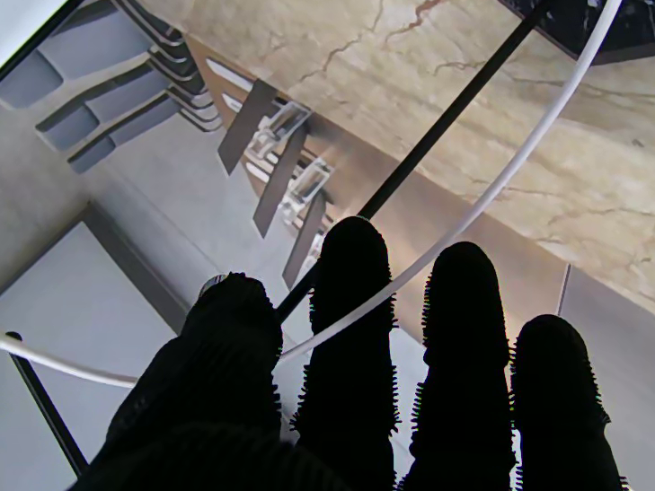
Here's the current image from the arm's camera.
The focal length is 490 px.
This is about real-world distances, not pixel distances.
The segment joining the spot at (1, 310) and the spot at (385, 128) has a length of 23 inches.
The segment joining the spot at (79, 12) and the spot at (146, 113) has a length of 8 inches.
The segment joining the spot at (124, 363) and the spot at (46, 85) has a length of 20 inches.
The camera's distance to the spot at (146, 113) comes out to 31 inches.
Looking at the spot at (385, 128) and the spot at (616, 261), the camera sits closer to the spot at (616, 261).
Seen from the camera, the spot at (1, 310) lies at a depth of 27 inches.
